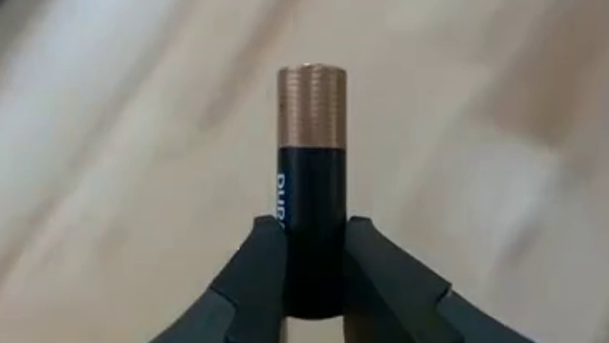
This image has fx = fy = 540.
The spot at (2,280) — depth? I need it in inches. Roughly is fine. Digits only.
9
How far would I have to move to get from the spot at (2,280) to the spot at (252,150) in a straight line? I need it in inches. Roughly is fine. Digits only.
5
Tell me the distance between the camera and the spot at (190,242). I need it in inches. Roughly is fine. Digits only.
9
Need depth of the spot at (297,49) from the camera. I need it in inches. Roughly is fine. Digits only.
10
